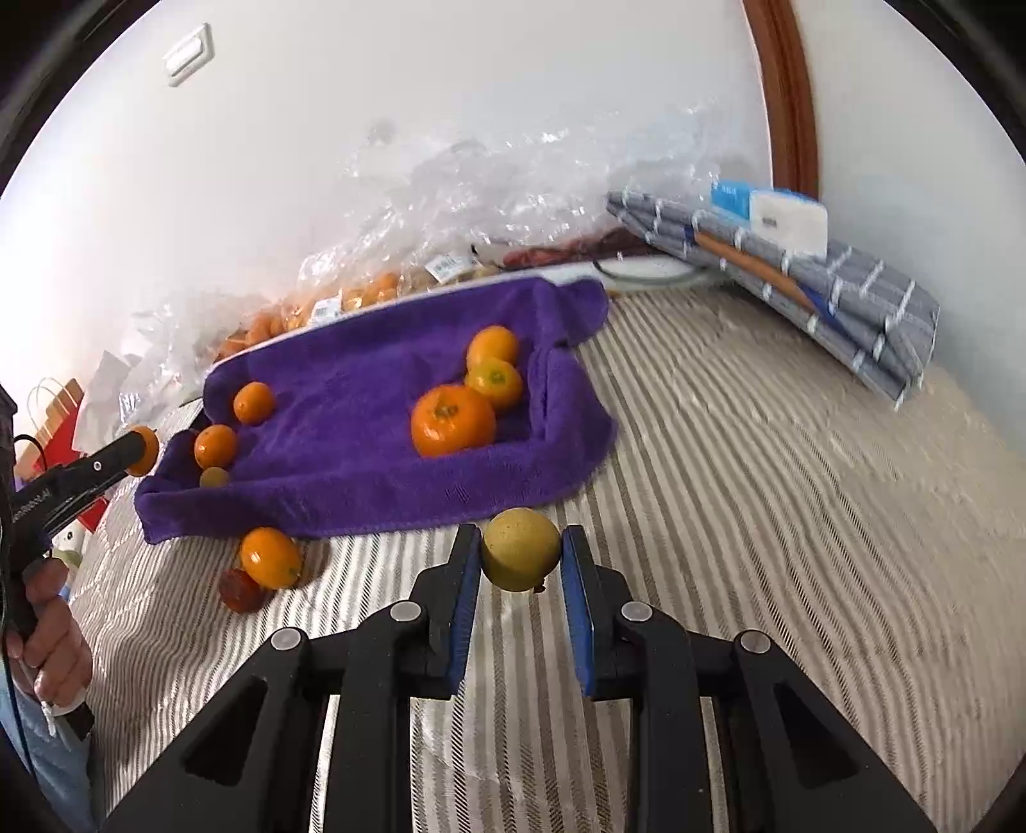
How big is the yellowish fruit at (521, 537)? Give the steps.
True span ≈ 2.5 cm
Opposite edges: (521, 508), (521, 592)
Span in pixels = 592 - 508 = 84 px
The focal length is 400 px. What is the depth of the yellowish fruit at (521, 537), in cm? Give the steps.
Depth = focal length · true span / span in pixels = 400 · 2.5 / 84 = 11.9 cm
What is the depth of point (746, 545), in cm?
14.7
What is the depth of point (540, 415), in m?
0.20
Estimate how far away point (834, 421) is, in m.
0.18
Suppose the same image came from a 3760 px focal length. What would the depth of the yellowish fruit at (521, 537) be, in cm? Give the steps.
Depth = focal length · true span / span in pixels = 3760 · 2.5 / 84 = 111.9 cm
